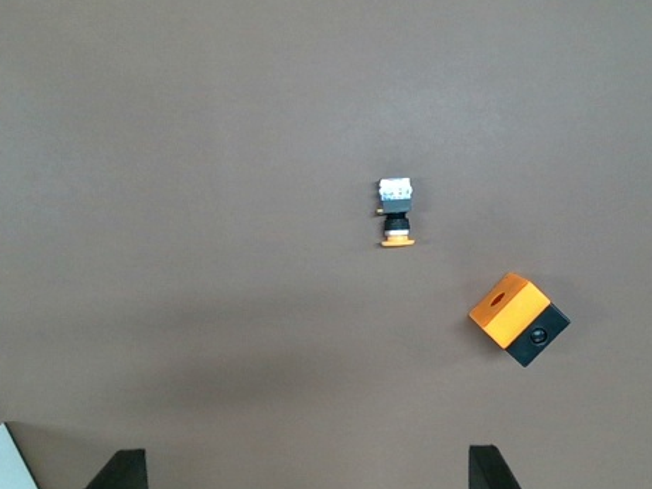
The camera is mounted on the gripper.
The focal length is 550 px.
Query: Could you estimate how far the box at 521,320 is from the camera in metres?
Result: 0.573 m.
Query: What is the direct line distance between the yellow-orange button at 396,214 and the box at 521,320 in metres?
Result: 0.178 m.
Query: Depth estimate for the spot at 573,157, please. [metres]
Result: 0.629 m.
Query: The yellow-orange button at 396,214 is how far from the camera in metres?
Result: 0.621 m.
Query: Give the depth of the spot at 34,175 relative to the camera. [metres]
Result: 0.651 m.
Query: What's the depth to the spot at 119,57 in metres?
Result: 0.635 m.
